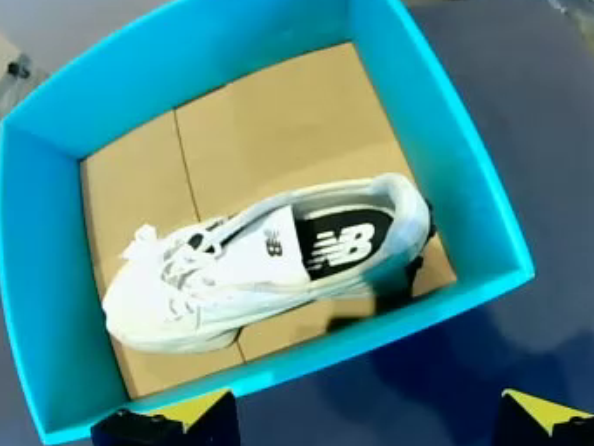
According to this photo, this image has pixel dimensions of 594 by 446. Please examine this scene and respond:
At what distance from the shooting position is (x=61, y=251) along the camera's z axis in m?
0.324

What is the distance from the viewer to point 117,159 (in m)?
0.389

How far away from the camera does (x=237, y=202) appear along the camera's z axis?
0.355 m

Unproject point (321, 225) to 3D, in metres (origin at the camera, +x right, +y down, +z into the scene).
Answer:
(0.019, 0.002, 0.288)

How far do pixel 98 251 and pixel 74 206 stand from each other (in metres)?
0.062

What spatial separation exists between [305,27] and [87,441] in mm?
521

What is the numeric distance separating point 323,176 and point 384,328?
0.635 ft

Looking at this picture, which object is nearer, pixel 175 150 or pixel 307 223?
pixel 307 223

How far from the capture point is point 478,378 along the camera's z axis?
28.7cm

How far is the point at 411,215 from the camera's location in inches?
8.08

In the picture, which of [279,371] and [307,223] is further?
[307,223]

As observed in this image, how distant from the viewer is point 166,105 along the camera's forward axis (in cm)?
38.0

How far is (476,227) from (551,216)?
0.158m

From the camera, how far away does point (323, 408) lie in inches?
12.00

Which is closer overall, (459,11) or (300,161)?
(300,161)

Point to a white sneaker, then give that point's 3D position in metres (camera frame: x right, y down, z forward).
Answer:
(267,255), at (-0.019, 0.020, 0.237)

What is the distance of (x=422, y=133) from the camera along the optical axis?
0.889ft

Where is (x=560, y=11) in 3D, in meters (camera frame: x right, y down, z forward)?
(0.353, -0.327, 0.365)
